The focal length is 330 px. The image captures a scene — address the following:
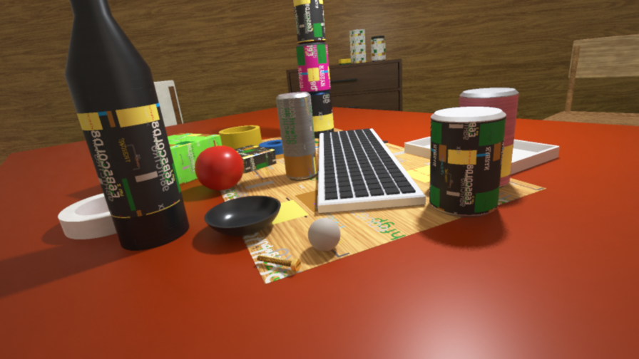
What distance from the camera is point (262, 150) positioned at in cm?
63.0

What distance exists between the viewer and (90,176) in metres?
0.682

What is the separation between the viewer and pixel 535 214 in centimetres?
35.3

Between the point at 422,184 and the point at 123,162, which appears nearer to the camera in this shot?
the point at 123,162

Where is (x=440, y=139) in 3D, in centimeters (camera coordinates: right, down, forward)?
(12.8, -4.3, 34.9)

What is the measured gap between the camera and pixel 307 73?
767 millimetres

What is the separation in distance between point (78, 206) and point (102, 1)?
10.61 inches

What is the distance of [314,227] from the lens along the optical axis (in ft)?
1.022

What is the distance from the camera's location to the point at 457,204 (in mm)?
356

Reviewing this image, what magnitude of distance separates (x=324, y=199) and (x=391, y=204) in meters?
0.082

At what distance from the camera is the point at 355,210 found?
403 millimetres

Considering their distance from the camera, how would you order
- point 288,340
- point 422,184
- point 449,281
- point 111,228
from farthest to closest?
point 422,184 → point 111,228 → point 449,281 → point 288,340

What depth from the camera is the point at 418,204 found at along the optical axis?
398 millimetres

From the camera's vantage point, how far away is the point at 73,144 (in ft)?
3.611

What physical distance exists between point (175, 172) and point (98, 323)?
171mm

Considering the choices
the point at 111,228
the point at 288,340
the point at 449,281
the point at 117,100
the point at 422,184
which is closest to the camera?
the point at 288,340

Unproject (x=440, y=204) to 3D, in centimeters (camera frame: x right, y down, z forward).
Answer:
(13.6, 2.8, 37.1)

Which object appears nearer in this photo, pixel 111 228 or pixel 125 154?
pixel 125 154

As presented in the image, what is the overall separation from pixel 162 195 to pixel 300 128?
221 millimetres

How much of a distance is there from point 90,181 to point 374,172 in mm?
549

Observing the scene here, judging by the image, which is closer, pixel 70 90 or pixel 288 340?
pixel 288 340

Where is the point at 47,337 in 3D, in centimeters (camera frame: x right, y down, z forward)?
(-20.3, 11.8, 24.6)

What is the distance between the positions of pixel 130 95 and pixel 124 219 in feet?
0.424
